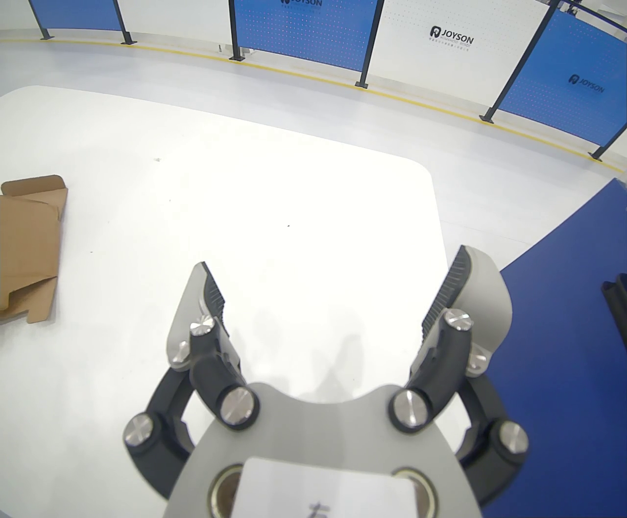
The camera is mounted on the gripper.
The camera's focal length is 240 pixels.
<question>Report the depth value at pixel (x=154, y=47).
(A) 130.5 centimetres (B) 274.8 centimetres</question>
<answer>(B)</answer>
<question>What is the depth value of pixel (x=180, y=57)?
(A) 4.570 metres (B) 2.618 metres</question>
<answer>(B)</answer>
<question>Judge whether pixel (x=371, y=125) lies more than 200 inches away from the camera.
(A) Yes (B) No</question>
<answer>(B)</answer>
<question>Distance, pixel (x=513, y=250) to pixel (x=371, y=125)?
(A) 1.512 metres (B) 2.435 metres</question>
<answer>(A)</answer>
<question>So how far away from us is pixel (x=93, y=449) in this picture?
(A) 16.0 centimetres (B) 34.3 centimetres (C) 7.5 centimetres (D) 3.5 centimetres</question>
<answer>(A)</answer>
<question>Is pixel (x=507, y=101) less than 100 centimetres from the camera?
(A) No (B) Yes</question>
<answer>(A)</answer>
